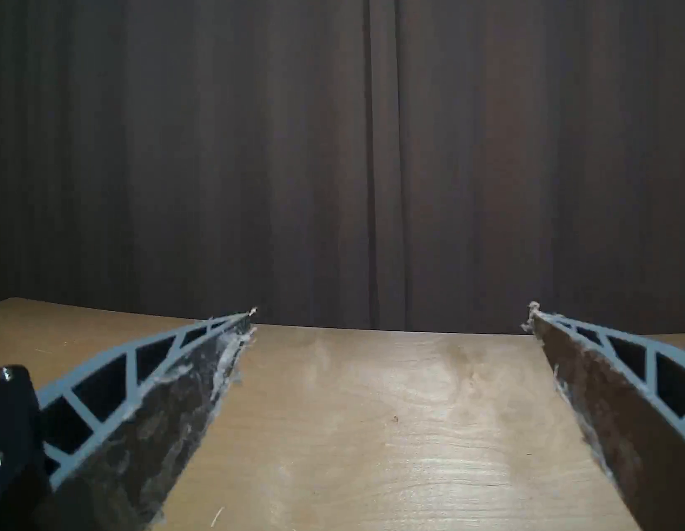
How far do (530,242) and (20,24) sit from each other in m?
1.742

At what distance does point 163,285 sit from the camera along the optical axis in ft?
4.079

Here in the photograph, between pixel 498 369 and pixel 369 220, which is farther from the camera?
pixel 369 220

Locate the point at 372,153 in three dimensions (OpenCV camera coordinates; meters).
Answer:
(0.070, -0.278, 0.996)

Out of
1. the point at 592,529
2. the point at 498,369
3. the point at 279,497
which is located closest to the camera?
the point at 592,529

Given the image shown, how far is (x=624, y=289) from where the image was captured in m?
0.980

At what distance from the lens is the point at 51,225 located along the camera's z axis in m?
1.290

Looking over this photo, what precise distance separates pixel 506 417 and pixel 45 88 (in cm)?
151.6

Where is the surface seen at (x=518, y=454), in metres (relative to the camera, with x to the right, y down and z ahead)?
(0.152, 0.171, 0.345)

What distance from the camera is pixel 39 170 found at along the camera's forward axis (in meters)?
1.249

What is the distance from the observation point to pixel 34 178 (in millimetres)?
1262

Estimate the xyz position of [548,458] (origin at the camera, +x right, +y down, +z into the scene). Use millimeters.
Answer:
(176, 173, 334)

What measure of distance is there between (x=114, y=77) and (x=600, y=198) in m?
1.383

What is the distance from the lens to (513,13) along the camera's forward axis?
2.784 ft

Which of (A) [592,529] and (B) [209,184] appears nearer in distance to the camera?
(A) [592,529]

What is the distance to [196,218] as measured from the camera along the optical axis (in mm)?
1154

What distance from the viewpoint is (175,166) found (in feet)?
3.690

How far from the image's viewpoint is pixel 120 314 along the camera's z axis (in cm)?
72.6

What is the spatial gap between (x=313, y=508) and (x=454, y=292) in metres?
0.823

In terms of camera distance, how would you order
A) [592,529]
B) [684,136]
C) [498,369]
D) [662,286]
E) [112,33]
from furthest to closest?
[112,33]
[662,286]
[684,136]
[498,369]
[592,529]

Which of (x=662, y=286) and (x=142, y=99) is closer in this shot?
(x=662, y=286)

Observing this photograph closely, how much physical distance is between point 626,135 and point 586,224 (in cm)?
24.9

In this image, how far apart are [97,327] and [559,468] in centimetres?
68.8
